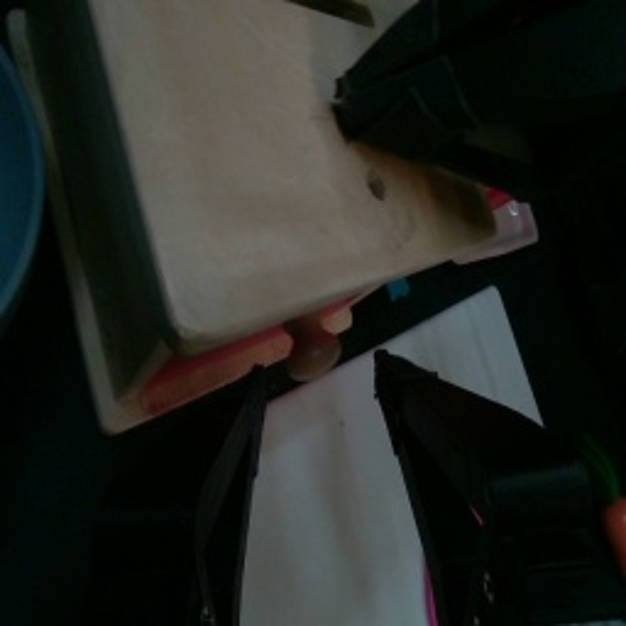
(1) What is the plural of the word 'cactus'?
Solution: Cacti or cactuses
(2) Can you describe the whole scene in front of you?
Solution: The scene is dimly lit, with a pale wooden box that has a rounded knob on its front filling much of the upper part of the view. A flat white board lies below it on a dark surface, partly behind my black gripper fingers. The curved edge of something blue shows at the left, and something orange with a bit of green is at the right edge.
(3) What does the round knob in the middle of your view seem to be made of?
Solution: It seems to be made of wood.
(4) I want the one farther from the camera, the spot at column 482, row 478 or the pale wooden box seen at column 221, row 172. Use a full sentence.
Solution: From the camera's viewpoint, the farther of the spot at column 482, row 478 and the pale wooden box seen at column 221, row 172 is the pale wooden box seen at column 221, row 172.
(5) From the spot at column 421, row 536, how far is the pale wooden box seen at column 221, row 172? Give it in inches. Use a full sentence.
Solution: distance from the spot at column 421, row 536 to the pale wooden box seen at column 221, row 172 is roughly 3.8 in
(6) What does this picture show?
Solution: It shows a dim view of a pale wooden box with a round knob beside a flat white board, with black gripper fingers reaching into the frame.
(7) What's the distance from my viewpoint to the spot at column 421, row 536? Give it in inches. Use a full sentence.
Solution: In camera coordinates, the spot at column 421, row 536 has a depth of 4.3 in.
